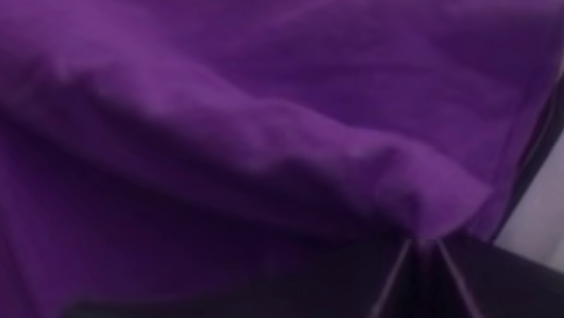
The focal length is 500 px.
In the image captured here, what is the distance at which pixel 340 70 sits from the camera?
131mm

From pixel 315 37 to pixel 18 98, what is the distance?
11.6 centimetres

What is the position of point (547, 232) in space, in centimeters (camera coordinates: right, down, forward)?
(5.6, 1.7, 9.7)

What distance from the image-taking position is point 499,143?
115 millimetres

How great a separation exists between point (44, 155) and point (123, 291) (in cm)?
5.9

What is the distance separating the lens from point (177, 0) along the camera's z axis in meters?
0.16

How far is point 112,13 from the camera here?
16.7 centimetres

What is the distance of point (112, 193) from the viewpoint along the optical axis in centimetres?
16.0

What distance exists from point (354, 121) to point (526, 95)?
0.05 meters

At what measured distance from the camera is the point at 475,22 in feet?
0.39

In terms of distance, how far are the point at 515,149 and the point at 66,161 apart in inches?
5.77

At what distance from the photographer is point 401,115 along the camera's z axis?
0.12m

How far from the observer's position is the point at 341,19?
134 millimetres

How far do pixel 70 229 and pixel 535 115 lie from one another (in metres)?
0.15

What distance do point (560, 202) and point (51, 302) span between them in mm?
171

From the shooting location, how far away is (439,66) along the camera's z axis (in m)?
0.12

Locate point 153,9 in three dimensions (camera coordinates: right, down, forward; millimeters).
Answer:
(-46, -49, 164)

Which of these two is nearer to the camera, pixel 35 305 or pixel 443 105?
pixel 443 105

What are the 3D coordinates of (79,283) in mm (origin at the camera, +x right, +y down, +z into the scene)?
(-73, 43, 162)
